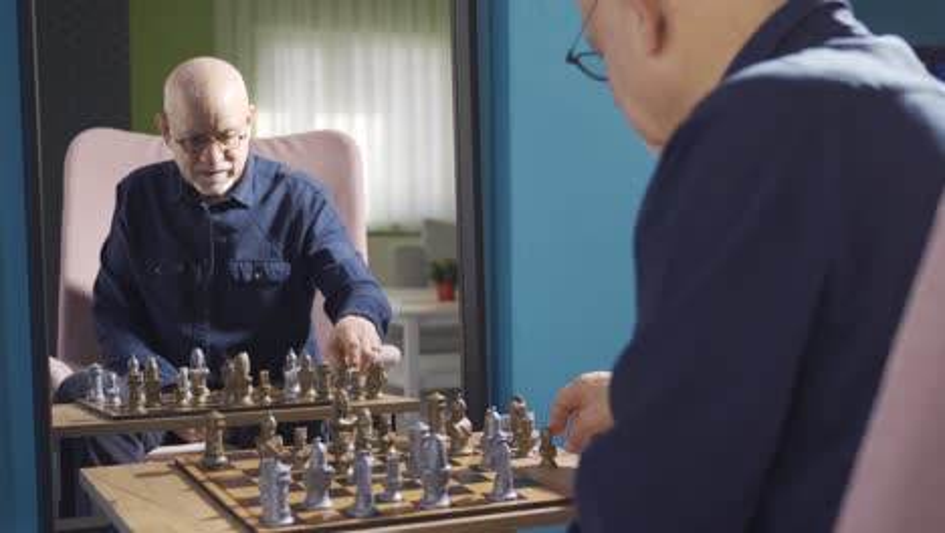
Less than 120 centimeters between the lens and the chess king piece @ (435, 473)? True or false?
false
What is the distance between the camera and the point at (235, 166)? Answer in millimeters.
2345
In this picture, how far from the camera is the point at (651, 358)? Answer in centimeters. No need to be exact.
139
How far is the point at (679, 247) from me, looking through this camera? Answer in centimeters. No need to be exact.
139
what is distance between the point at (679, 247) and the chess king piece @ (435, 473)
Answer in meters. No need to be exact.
0.58
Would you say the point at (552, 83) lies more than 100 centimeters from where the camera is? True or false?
true
